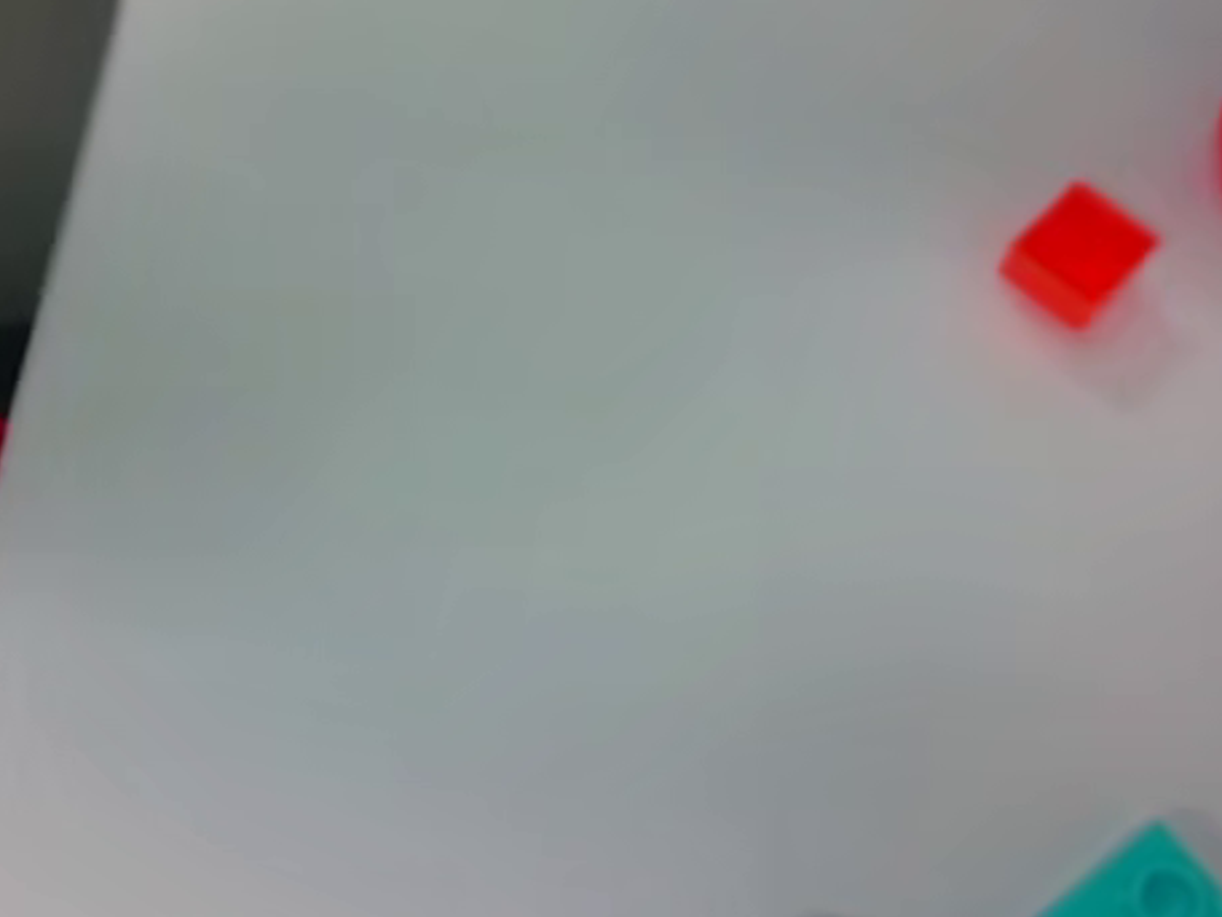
the red block located at (1078, 250) width estimate: 16 millimeters
distance camera to the red block located at (1078, 250): 250 millimeters
